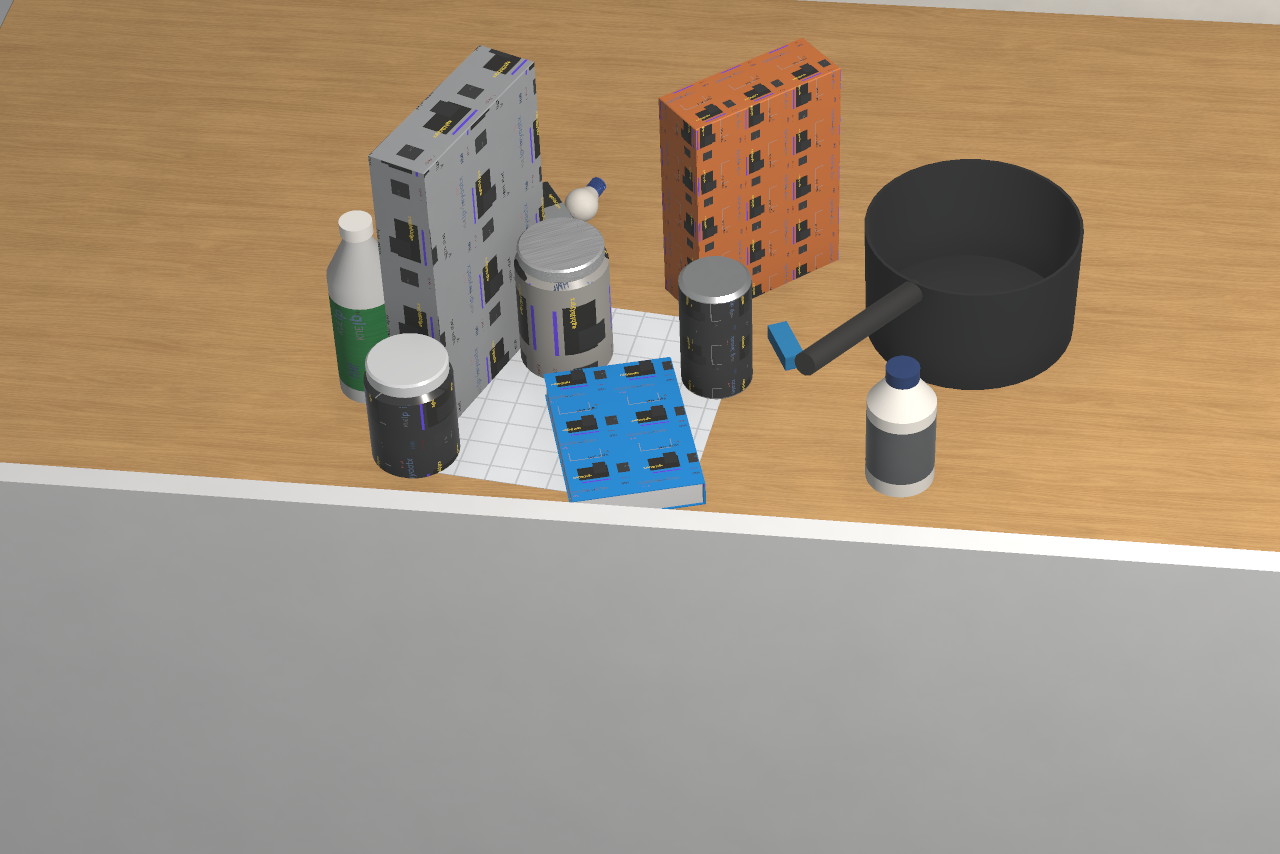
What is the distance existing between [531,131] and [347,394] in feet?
0.990

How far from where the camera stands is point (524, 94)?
283.4cm

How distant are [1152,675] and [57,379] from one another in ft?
3.728

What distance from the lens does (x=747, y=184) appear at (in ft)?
9.645

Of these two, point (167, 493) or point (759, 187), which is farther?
point (759, 187)

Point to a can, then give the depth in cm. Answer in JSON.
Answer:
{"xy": [715, 327], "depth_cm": 286.8}

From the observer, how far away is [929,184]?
9.864ft

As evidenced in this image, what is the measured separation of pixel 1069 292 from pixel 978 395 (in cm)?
12.5

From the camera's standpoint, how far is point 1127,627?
2325 mm

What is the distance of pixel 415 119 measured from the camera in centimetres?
277.3

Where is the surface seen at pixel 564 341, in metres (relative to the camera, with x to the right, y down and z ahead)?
(-0.069, -0.078, 2.914)

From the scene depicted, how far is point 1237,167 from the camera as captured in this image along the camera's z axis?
316.2cm

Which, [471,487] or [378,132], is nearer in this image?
[471,487]

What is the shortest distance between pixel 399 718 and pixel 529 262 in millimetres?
538

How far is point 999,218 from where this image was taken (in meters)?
3.032

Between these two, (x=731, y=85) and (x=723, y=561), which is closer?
(x=723, y=561)

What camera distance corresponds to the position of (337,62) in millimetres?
3342

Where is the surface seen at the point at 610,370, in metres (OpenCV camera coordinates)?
(-0.027, -0.052, 2.926)

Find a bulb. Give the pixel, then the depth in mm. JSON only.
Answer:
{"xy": [585, 200], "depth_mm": 3109}
